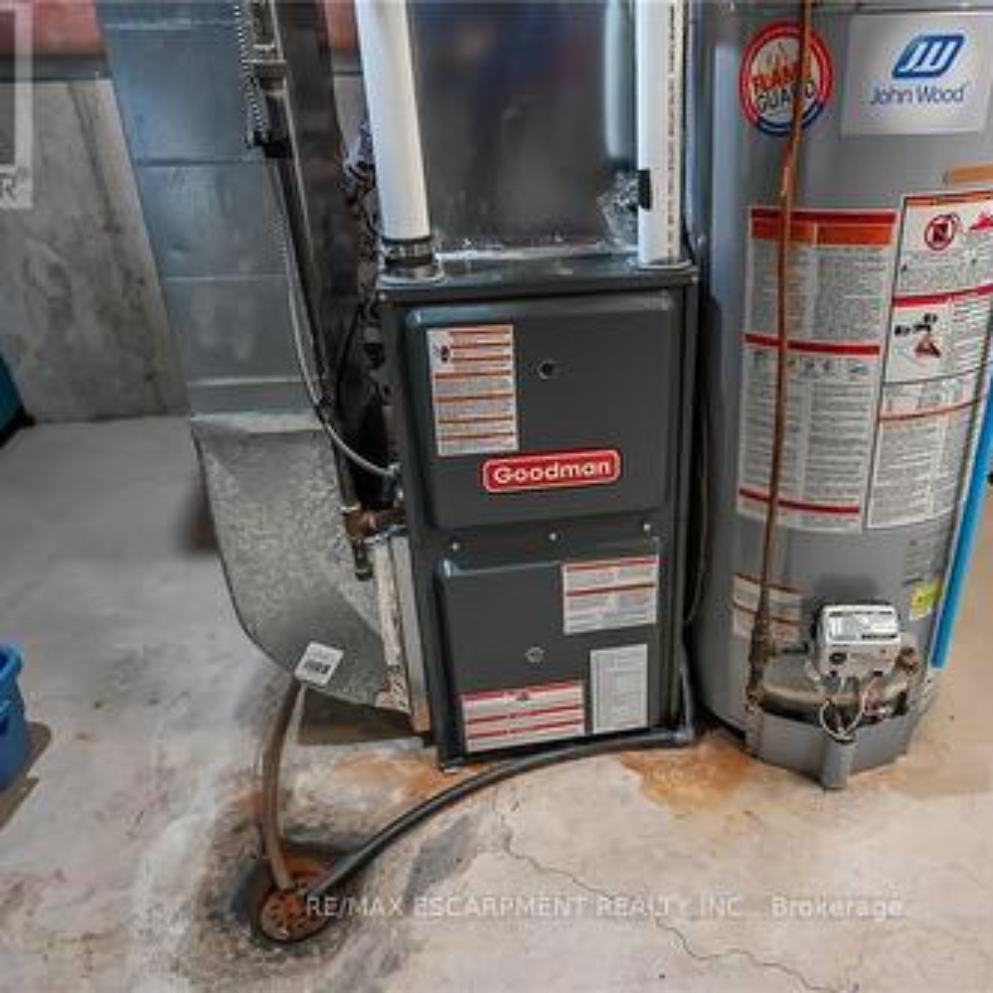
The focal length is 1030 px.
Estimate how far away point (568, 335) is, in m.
1.566
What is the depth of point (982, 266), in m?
1.539
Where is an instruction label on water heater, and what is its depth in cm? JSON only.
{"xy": [940, 350], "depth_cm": 157.1}
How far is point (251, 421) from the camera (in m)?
1.711
